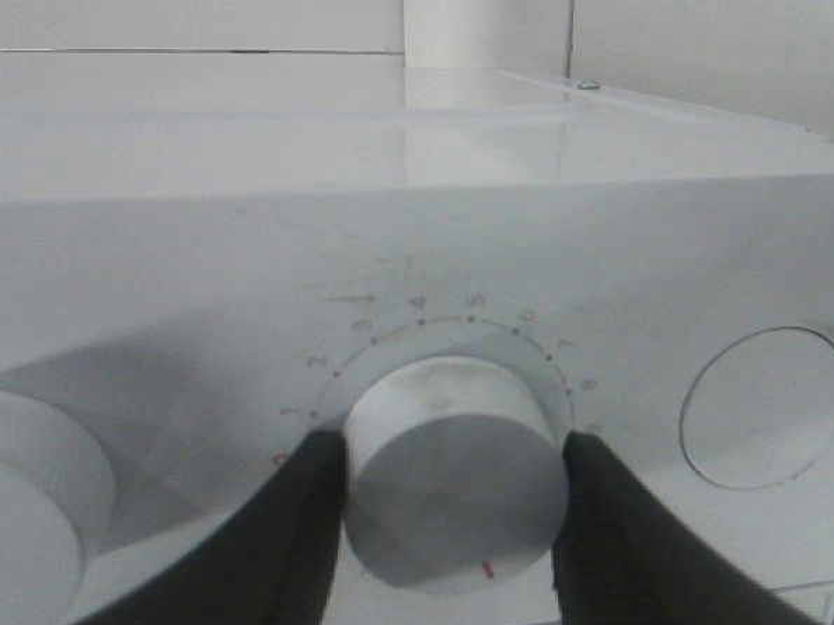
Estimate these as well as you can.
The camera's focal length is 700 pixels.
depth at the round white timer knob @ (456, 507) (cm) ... 11
